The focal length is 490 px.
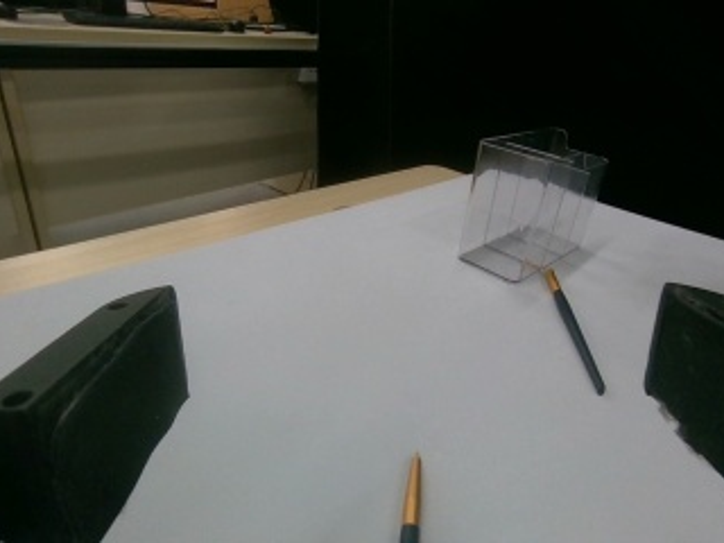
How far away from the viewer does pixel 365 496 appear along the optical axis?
0.21 metres

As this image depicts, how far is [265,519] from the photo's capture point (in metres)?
0.20

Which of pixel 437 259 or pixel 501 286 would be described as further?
pixel 437 259

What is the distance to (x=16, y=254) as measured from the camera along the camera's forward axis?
131.2 centimetres

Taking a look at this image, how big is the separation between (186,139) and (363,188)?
1136 millimetres

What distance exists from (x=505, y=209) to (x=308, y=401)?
0.21 m

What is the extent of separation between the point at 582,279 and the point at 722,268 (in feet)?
0.52

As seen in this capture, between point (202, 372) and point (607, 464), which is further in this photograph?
point (202, 372)

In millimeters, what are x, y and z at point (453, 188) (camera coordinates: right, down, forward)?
(110, -99, 587)

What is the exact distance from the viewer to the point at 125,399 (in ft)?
0.23

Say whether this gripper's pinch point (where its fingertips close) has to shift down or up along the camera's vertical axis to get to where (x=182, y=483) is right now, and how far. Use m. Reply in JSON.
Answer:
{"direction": "down", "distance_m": 0.082}

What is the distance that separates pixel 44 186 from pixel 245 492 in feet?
4.55

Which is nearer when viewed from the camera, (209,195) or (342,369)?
(342,369)

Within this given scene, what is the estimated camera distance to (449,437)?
242 mm

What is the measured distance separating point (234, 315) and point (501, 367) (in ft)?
0.56

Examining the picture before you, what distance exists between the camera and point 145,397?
77 mm

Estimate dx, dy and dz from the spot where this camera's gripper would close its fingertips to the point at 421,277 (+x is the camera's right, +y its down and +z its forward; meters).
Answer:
(0.037, -0.003, 0.274)

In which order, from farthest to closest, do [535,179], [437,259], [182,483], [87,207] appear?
[87,207] → [437,259] → [535,179] → [182,483]

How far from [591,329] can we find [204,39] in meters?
1.09

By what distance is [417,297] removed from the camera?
1.179 ft

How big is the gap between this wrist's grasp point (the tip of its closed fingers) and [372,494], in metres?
0.13

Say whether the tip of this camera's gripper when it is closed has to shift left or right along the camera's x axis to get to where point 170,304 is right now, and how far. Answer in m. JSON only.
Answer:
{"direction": "left", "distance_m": 0.044}

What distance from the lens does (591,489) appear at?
8.72 inches

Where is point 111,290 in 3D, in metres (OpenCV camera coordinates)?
(-0.169, 0.013, 0.332)

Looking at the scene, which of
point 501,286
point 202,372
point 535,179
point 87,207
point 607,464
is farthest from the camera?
point 87,207

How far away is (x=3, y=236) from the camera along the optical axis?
1.27 metres

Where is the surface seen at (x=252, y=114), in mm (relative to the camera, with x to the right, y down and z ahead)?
(-381, -547, 1710)
